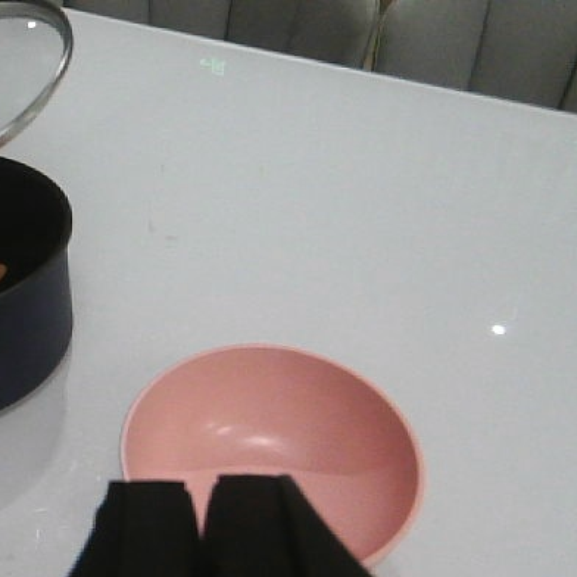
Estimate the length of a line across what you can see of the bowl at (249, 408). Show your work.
Real size ~ 13.4 cm
Edges: (130, 409), (423, 479)
Size in pixels = sqrt((423 - 130)**2 + (479 - 409)**2) = 301 px
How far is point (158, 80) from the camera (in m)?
0.780
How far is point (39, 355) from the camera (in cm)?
40.6
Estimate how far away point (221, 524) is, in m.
0.097
